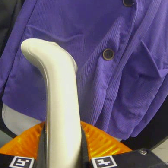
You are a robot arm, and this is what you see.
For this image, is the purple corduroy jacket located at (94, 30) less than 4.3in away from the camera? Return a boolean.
false
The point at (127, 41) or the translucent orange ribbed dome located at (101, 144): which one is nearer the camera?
translucent orange ribbed dome located at (101, 144)
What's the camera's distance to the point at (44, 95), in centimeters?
28.1
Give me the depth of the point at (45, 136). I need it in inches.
4.4
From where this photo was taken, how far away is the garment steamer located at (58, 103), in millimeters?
122
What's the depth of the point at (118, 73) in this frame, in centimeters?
24.5
